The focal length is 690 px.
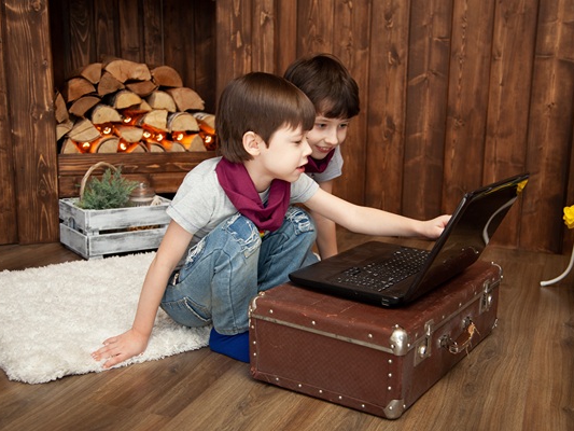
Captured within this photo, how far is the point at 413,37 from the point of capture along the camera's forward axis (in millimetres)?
2723

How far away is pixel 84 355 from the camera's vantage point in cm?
160

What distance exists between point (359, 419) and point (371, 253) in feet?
1.63

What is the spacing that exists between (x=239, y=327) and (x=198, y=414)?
0.95 ft

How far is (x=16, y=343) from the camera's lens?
1651mm

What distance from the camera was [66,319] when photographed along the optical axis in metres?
1.80

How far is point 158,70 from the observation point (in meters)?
2.96

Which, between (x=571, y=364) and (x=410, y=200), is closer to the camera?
(x=571, y=364)

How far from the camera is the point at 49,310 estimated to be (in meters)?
1.87

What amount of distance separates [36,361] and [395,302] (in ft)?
2.67

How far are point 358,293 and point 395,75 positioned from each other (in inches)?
61.1

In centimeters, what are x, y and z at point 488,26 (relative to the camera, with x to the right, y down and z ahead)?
(76, -71, 258)

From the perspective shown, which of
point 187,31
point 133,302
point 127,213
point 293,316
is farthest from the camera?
point 187,31

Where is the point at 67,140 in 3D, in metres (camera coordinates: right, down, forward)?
(-0.87, -0.29, 2.72)

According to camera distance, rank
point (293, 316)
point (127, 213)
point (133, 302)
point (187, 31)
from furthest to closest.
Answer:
point (187, 31), point (127, 213), point (133, 302), point (293, 316)

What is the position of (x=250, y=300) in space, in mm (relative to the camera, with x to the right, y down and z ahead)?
(-84, 194, 1582)

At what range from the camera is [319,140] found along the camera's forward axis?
1943mm

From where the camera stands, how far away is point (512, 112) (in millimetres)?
2582

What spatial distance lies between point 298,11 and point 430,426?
2.03 metres

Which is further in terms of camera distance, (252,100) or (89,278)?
(89,278)

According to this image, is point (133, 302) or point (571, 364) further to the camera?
point (133, 302)

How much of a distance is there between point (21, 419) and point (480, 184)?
192cm

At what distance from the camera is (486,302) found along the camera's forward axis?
170 centimetres
